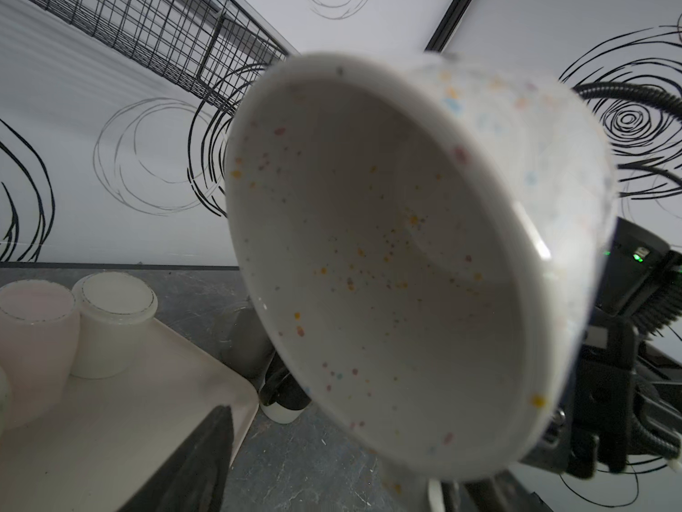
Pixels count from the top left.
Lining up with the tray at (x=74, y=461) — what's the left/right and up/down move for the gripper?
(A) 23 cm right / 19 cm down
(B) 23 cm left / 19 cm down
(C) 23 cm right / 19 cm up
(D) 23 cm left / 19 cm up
(B) 23 cm left / 19 cm down
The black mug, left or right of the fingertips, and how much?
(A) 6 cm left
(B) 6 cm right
(A) 6 cm left
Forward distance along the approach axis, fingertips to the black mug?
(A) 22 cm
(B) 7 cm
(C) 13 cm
(A) 22 cm
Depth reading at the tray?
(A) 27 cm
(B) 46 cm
(A) 27 cm
